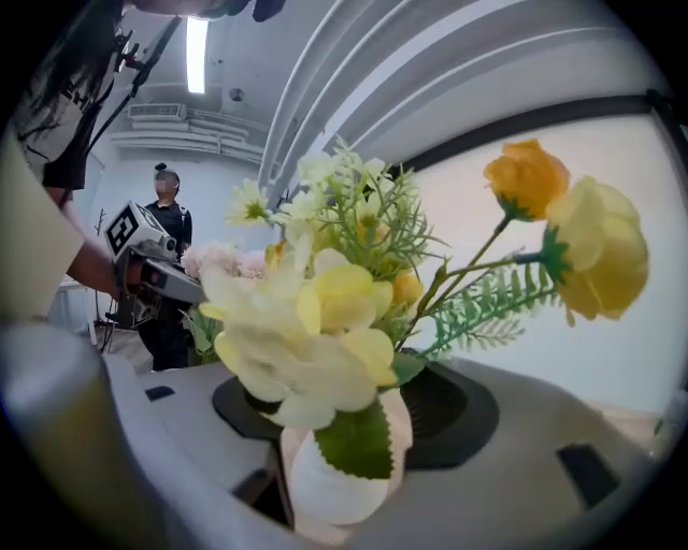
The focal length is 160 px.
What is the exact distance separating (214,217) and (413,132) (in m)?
2.401

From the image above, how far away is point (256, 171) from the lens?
2.087 m

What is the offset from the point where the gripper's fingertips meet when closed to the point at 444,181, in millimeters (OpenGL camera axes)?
(568, 568, -660)

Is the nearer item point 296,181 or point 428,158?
point 428,158

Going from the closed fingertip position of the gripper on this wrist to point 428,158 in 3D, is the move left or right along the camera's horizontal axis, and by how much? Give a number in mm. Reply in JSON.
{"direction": "right", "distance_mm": 492}

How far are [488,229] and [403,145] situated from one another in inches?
25.14

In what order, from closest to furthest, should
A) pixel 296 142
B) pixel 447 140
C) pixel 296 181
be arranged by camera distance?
pixel 447 140, pixel 296 142, pixel 296 181

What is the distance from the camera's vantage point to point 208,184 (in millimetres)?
1709

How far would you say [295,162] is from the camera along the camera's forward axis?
122.1 cm

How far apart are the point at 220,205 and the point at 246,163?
0.789 m

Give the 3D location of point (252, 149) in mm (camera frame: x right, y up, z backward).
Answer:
(-1293, 1689, -1747)

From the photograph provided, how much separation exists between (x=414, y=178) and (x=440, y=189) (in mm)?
224

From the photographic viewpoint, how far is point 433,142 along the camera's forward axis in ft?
2.252

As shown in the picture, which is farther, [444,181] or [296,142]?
[296,142]

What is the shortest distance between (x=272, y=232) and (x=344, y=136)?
1826 mm

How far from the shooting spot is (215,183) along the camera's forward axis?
176.7 centimetres

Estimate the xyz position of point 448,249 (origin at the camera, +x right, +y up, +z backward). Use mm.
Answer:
(538, 115, -760)

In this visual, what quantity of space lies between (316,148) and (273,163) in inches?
17.91

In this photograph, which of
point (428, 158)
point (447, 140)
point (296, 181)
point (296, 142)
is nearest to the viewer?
point (447, 140)

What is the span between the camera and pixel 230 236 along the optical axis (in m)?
1.955

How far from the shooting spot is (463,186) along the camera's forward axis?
67.6cm

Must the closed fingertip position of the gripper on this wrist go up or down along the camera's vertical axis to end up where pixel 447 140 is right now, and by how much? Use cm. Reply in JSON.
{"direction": "up", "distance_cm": 76.5}

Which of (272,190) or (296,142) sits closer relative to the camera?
(296,142)

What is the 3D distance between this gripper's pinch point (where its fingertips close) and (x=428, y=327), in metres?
0.853

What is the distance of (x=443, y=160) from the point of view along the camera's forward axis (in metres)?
0.750

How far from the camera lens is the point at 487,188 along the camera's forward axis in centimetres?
57.7

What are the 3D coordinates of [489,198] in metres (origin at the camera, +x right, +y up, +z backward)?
(0.674, 0.345, -0.572)
